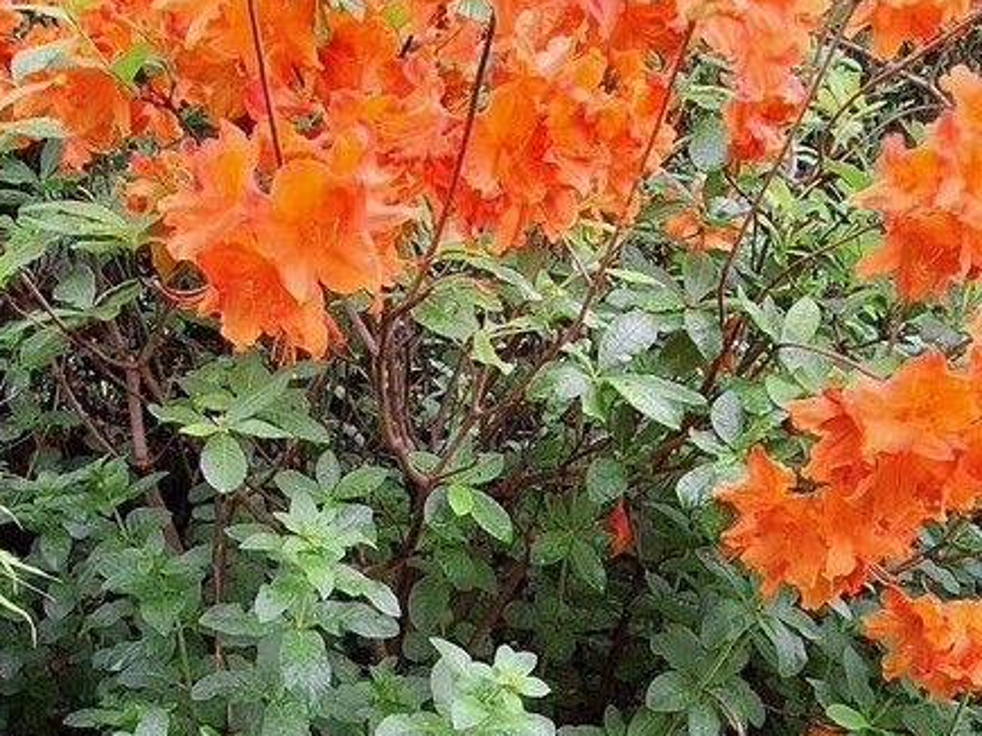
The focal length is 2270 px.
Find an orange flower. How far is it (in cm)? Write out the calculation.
Position in the image: (281, 235)
Edge pixels: (165, 229), (393, 242)
Apparent size = sqrt((393 - 165)^2 + (242 - 229)^2) = 228 px
True size: about 11.2 cm
Depth = focal length * true size / apparent size = 2270 * 11.2 / 228 = 111.5 cm
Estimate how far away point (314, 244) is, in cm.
112.2
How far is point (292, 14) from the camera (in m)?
1.190
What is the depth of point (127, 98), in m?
1.272
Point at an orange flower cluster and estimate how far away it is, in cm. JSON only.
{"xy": [881, 470], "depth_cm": 122.0}
